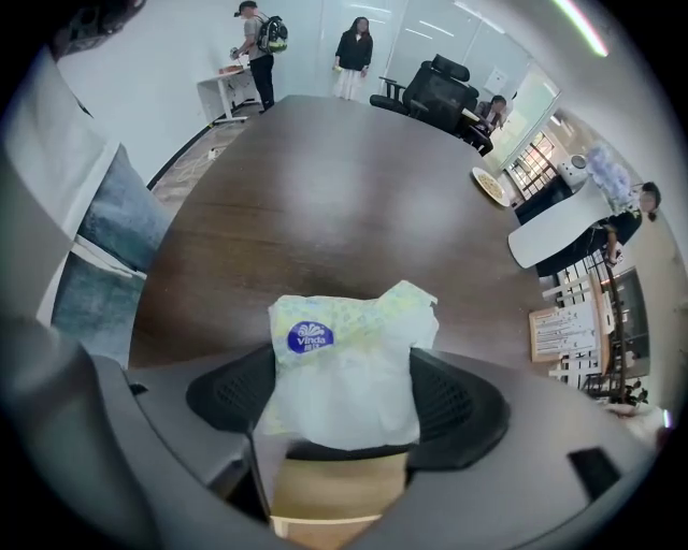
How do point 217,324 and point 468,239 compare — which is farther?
point 468,239

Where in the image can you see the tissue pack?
(342,344)

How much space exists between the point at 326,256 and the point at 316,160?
0.20 meters

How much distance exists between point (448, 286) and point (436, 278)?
0.075ft

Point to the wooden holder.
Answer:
[339, 497]

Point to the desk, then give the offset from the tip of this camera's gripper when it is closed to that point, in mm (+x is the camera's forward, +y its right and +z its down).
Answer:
(321, 204), offset (121, -22, -151)

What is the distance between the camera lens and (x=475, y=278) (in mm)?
224

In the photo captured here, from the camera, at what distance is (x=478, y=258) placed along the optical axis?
0.24 metres

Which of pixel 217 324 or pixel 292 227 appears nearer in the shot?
pixel 217 324

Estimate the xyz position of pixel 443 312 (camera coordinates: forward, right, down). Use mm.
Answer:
(195, 137, 55)

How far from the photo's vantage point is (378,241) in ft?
0.72

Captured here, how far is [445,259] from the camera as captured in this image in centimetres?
22.7

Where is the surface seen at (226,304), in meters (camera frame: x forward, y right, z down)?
(0.161, -0.132, 0.038)

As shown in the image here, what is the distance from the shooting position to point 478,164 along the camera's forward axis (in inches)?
16.27

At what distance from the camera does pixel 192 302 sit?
0.15 m

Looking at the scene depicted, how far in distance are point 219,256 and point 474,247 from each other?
40.5 centimetres

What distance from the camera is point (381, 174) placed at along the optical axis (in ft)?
0.91

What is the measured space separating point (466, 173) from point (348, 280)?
48.0 cm

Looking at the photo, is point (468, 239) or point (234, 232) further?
point (468, 239)

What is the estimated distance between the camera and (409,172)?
0.969 feet
